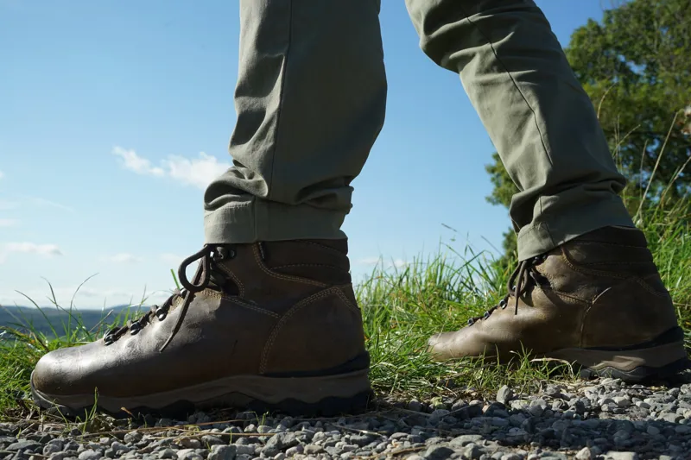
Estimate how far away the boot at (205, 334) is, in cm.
60.4
